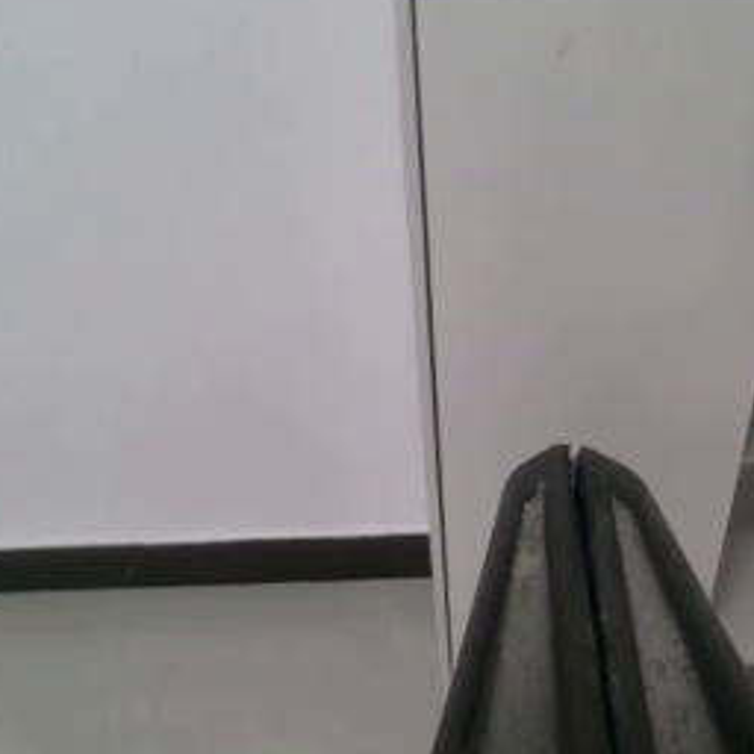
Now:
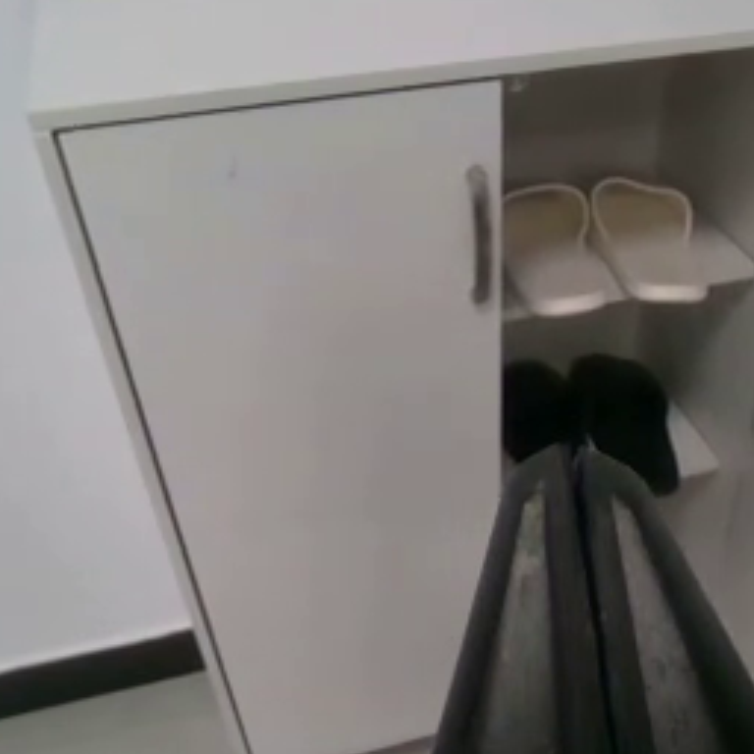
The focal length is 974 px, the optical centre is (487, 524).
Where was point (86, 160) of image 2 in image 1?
[435, 21]
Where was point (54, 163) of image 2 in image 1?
[406, 22]
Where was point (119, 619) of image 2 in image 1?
[348, 511]
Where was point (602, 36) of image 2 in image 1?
out of view
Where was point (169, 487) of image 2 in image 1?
[442, 357]
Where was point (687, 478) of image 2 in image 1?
out of view
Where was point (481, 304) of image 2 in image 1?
out of view
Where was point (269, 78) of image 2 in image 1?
out of view
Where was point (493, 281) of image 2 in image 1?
out of view
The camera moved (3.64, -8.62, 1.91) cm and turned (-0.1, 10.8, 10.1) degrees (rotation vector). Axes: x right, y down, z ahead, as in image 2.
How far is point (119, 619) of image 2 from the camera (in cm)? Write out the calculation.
In image 1: (348, 511)
Lens distortion: small
Without the rotation = (348, 511) rotated by (0.1, -10.8, -10.1) degrees = (154, 551)
Parallax in y = 551 - 619 = -68 px
Pixels from centre = 551 - 524 = 27 px
Depth = (focal length * move down - pixels from centre * move ahead) / parallax = (974 * (-8.62) - 27 * 1.91) / (-68) = (-8395.88 - 51.57) / (-68) = -8447.45 / (-68) = 124.2 cm
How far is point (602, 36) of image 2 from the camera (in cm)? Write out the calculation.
In image 1: out of view, so can't triangulate
Depth by eye ~ 62.8 cm
